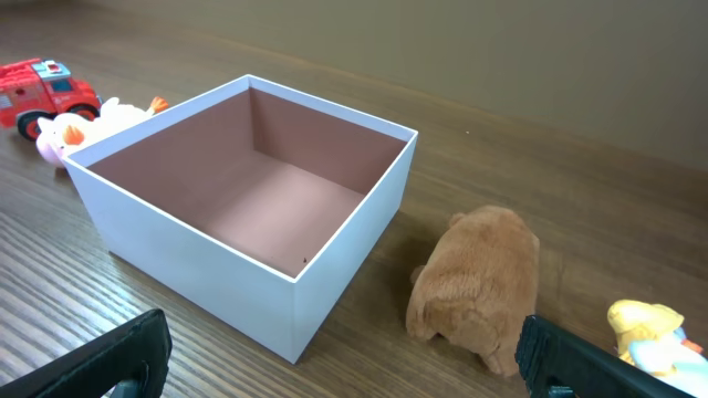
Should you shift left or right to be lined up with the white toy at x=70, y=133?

Left.

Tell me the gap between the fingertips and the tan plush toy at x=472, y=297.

Roughly 152 millimeters.

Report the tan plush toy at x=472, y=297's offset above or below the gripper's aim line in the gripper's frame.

Down by 78 millimeters.

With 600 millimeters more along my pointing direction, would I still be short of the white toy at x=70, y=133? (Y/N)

N.

